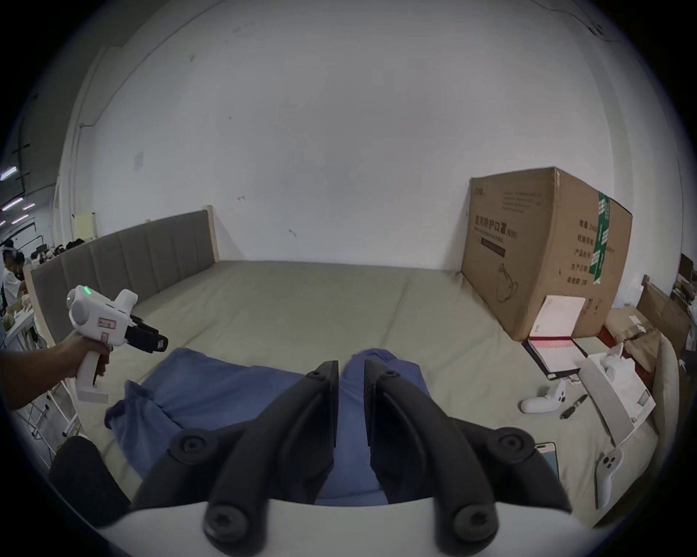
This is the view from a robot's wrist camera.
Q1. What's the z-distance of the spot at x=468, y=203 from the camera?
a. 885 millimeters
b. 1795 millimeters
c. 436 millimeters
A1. a.

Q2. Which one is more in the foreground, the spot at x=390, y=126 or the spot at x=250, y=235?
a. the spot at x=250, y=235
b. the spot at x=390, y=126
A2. b.

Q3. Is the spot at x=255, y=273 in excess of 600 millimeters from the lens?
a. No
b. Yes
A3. b.

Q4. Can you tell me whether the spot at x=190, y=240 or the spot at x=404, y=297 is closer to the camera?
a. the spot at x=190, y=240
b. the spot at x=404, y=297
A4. b.

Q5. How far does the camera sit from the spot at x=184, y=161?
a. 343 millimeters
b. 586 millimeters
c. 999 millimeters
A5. c.

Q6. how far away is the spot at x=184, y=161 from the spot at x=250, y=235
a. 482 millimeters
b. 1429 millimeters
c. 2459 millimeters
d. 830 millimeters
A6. d.

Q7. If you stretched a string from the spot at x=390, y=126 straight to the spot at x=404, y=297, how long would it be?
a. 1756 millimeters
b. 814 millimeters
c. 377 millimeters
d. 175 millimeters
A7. b.

